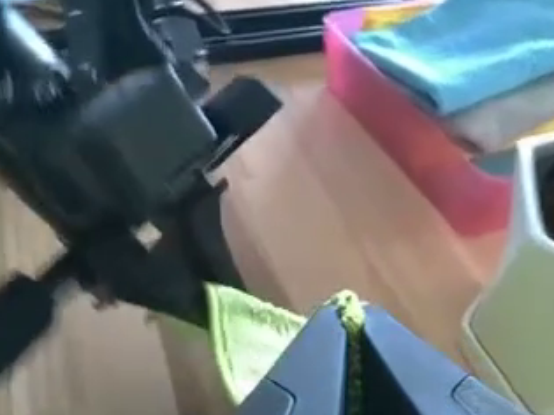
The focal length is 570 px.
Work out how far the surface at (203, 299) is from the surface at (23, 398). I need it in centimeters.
15.5
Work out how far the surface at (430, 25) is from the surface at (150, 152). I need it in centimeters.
37.7
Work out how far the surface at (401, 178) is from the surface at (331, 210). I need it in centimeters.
7.4
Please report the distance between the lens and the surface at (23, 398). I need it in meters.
0.323
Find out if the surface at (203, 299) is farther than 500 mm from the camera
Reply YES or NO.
NO
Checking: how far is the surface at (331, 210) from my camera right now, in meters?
0.445
